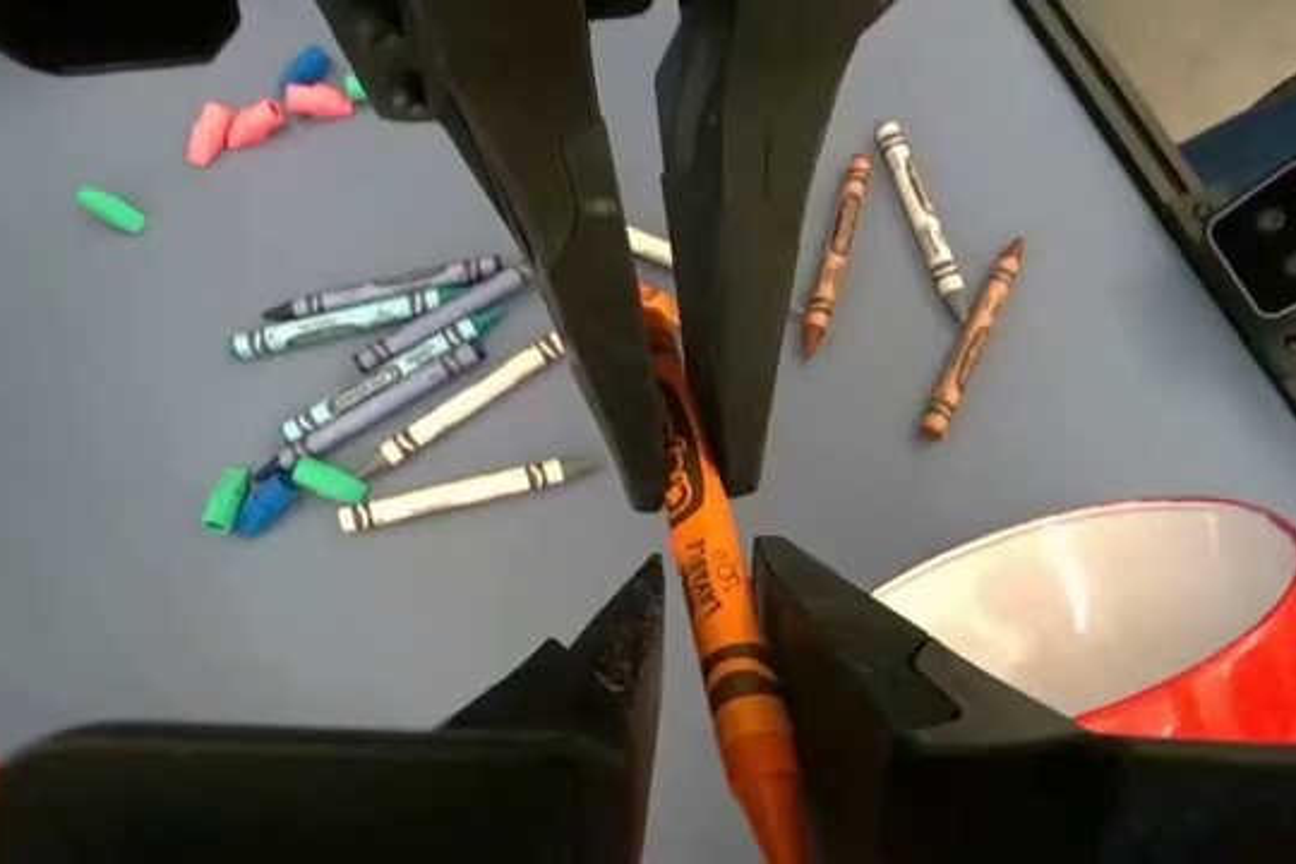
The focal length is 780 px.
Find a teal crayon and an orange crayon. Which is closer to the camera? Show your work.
Teal crayon: at (265, 339), depth ≈ 28.6 cm
Orange crayon: at (752, 721), depth ≈ 8.2 cm
Compare the depths: 8.2 < 28.6
Answer: orange crayon
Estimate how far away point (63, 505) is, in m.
0.27
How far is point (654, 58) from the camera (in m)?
0.33
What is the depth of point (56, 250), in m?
0.31
